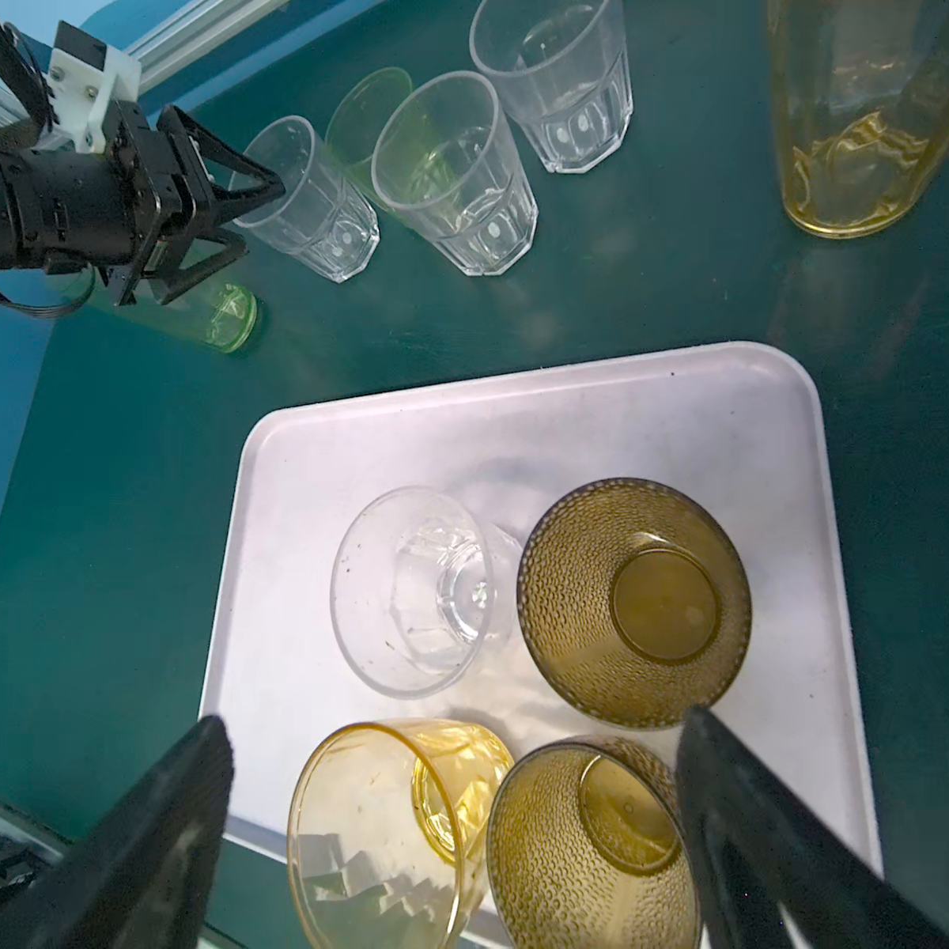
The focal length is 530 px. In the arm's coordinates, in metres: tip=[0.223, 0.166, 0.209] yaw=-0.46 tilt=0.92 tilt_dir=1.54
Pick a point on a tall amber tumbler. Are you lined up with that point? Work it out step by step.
Tall amber tumbler: pixel (883, 70)
Going straight down, the gripper lands at: (588, 711)
Offset right in the picture: about 0.122 m
Offset up in the picture: about 0.193 m
Picture right, in the arm's axes = (cos(yaw), sin(yaw)) = (cos(-0.46), sin(-0.46)) = (0.896, -0.444)
Picture up, in the arm's axes = (-sin(yaw), cos(yaw)) = (0.444, 0.896)
Move = offset right * picture right + offset up * picture up = 0.122 * (0.896, -0.444) + 0.193 * (0.444, 0.896) = (0.195, 0.119) m
Goal = tip + move = (0.223, 0.166) + (0.195, 0.119) = (0.418, 0.285) m
Length of the move = sqrt(0.195^2 + 0.119^2) = 0.228 m
Lined up (within 0.02 m)? 0.228 >= 0.02, so no
